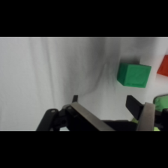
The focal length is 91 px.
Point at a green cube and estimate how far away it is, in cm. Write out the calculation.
Position in the image: (134, 74)
Opposite edges: (132, 86), (135, 63)
Size in pixels = sqrt((135 - 132)^2 + (86 - 63)^2) = 23 px
True size ≈ 5.5 cm
Distance = focal length * true size / size in pixels = 91 * 5.5 / 23 = 21.8 cm
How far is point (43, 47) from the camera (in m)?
0.26
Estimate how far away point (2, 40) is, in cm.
25.3
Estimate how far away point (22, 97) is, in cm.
30.3
